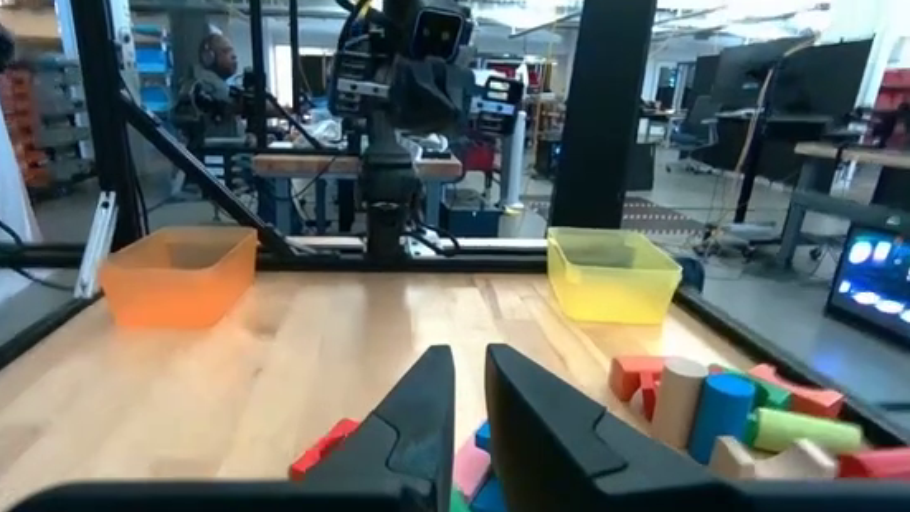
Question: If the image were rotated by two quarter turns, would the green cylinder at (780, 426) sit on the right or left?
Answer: Left

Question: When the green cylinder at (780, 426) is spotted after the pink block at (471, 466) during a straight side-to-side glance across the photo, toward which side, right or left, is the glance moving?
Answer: Right

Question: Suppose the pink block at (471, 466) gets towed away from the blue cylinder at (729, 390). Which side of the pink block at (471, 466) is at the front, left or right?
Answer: Left

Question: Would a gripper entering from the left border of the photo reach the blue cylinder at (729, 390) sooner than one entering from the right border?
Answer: No

